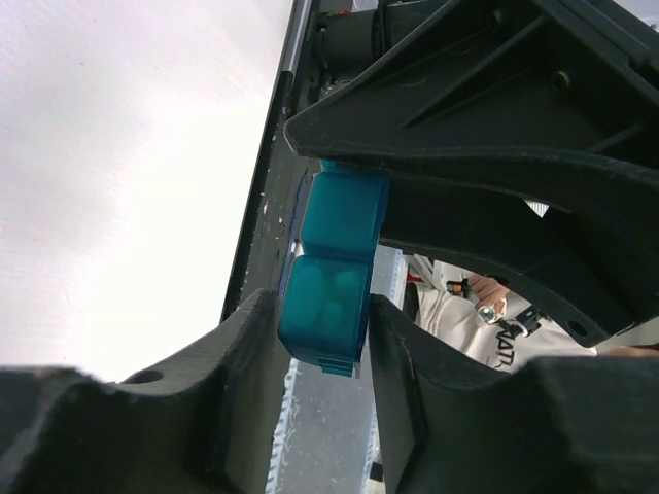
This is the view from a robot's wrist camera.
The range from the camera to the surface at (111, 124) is 21.3 centimetres.
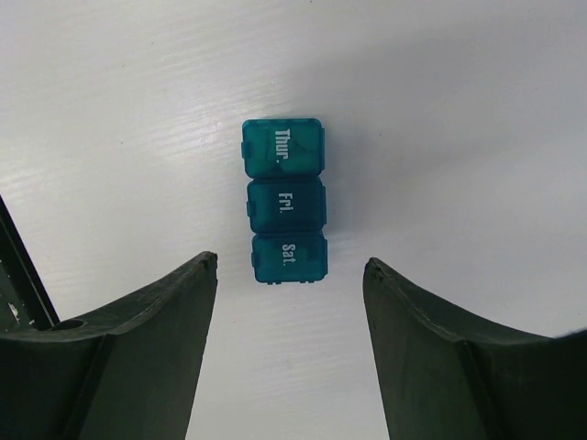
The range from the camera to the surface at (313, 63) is 18.5 centimetres.
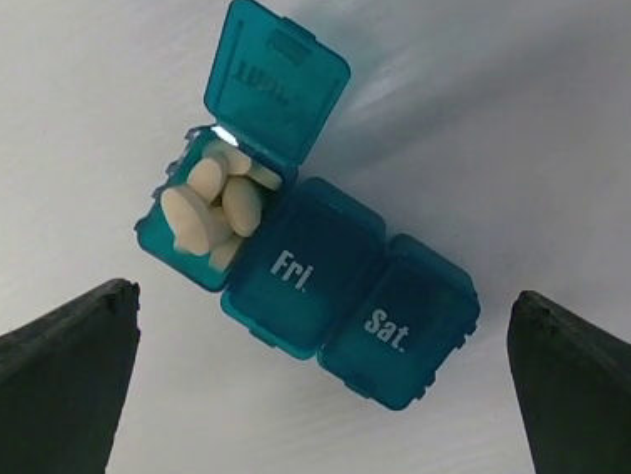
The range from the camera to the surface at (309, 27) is 17.0 centimetres.
